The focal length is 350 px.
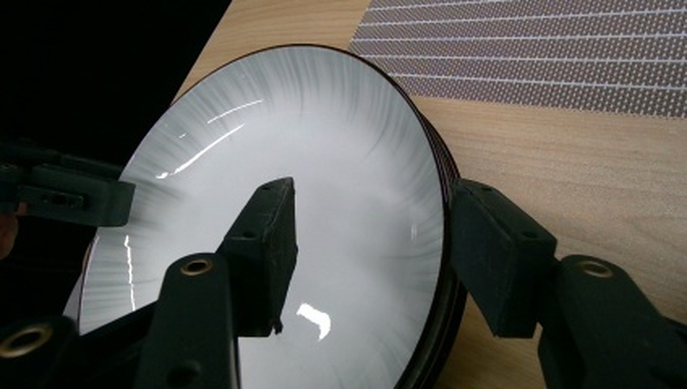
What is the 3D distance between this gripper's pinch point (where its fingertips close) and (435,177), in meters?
0.026

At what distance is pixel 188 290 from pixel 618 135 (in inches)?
6.27

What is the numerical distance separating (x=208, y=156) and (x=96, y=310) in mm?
96

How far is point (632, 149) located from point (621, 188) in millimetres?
17

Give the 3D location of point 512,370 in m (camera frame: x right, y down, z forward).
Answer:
(0.060, 0.062, 0.123)

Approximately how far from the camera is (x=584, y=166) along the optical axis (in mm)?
138

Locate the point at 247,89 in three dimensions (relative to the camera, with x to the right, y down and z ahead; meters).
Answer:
(-0.052, -0.057, 0.190)

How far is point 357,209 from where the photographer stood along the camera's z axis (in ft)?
0.540

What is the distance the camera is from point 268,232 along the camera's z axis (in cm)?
7.5

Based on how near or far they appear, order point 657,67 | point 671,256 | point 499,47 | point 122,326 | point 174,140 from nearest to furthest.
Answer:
point 122,326, point 671,256, point 657,67, point 499,47, point 174,140

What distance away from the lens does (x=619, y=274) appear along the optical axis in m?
0.065

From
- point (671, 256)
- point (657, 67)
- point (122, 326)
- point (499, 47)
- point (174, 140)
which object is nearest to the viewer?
point (122, 326)

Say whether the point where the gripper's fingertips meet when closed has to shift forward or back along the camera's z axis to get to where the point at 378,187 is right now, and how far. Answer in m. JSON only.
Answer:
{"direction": "forward", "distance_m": 0.045}

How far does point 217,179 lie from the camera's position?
200mm

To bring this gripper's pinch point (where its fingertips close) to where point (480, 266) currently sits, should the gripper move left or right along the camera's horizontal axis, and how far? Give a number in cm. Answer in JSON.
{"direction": "right", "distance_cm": 2.3}

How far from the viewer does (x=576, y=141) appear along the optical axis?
14.3 centimetres

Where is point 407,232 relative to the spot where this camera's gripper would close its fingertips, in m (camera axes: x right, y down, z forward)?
(0.017, 0.008, 0.025)

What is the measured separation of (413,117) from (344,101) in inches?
2.02

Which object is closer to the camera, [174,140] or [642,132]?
[642,132]

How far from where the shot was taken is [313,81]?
6.87 inches

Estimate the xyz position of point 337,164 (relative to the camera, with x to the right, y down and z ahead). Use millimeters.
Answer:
(-2, -15, 176)

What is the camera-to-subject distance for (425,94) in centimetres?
18.5

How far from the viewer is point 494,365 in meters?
0.126

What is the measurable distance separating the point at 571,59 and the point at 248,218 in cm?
15.9

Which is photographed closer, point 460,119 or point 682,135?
point 682,135
